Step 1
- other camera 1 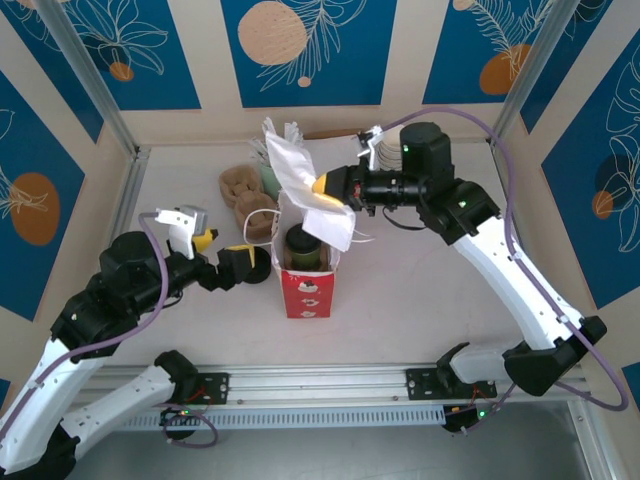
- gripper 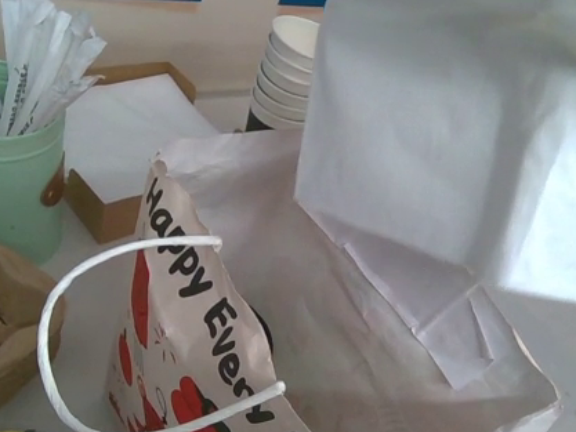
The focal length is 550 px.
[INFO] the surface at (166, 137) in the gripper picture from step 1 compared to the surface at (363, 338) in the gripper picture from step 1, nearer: the surface at (363, 338) in the gripper picture from step 1
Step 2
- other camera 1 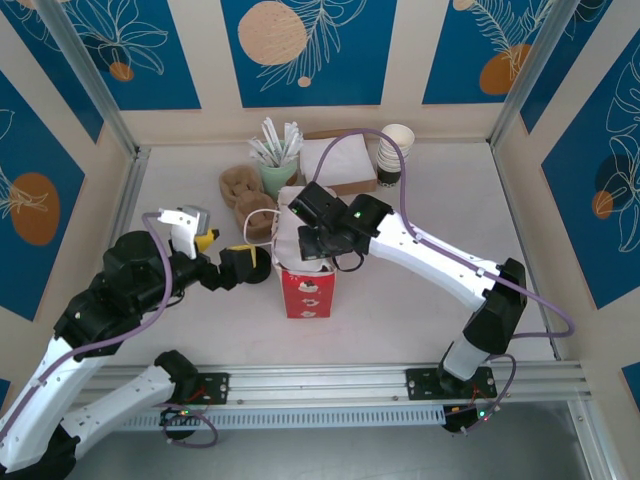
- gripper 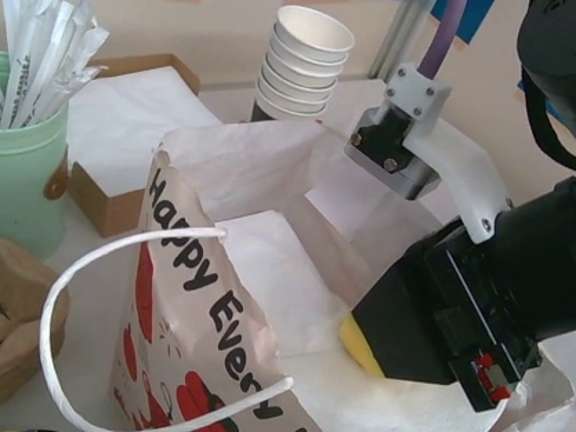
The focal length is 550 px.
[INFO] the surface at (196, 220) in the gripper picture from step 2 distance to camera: 25 centimetres
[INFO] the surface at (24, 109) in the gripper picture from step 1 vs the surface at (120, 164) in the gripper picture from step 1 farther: the surface at (120, 164) in the gripper picture from step 1
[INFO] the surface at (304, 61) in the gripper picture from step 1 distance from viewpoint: 58 centimetres
